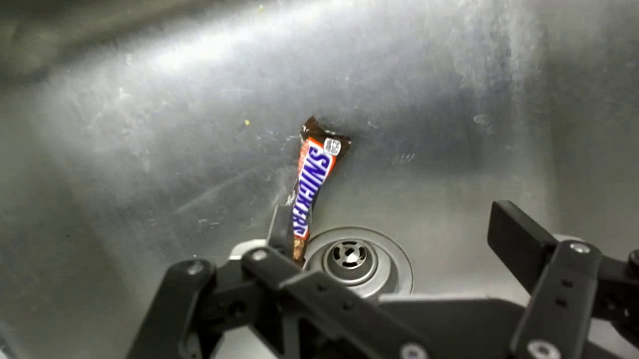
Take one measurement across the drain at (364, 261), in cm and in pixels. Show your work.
Physical size ≈ 10.1 cm
Opposite edges: (314, 237), (412, 285)
Size in the image = √((412 - 314)² + (285 - 237)²) = 109 px
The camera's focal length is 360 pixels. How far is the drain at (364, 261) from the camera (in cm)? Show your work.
Distance = focal length · physical size / size in the image = 360 · 10.1 / 109 = 33.4 cm
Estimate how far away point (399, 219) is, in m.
0.31
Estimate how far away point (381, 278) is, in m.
0.34
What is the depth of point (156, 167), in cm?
29.4
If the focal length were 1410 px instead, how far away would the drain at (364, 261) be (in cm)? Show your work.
Distance = focal length · physical size / size in the image = 1410 · 10.1 / 109 = 130.7 cm
